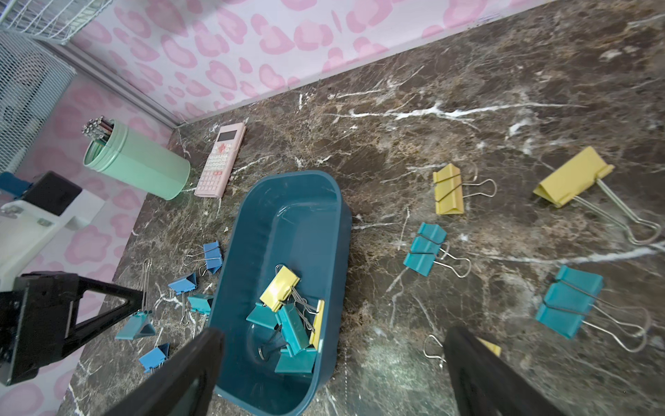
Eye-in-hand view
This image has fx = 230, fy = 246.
Q: hey which is nearer the gripper tips, the yellow clip seen at [573, 178] or the teal binder clip seen at [571, 296]?
A: Pretty sure it's the teal binder clip.
